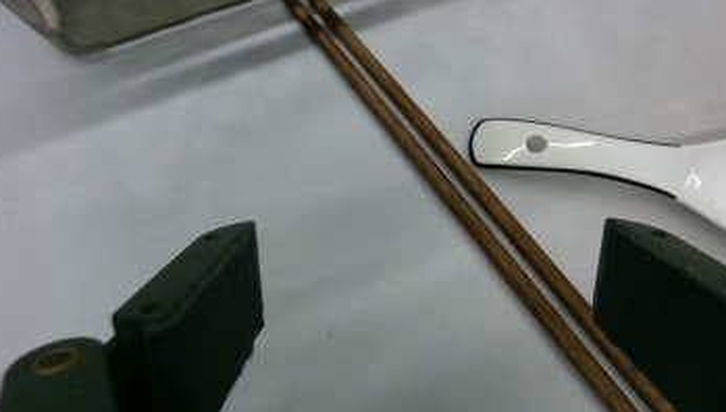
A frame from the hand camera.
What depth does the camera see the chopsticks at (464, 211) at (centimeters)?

Approx. 14.6 cm.

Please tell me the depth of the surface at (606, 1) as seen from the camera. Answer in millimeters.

Approx. 165 mm.

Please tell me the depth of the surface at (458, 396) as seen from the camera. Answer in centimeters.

Approx. 13.8 cm.

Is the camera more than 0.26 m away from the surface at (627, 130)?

No.

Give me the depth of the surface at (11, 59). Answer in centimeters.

Approx. 15.1 cm.

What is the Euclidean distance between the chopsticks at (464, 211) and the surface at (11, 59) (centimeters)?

Approx. 15.2 cm.

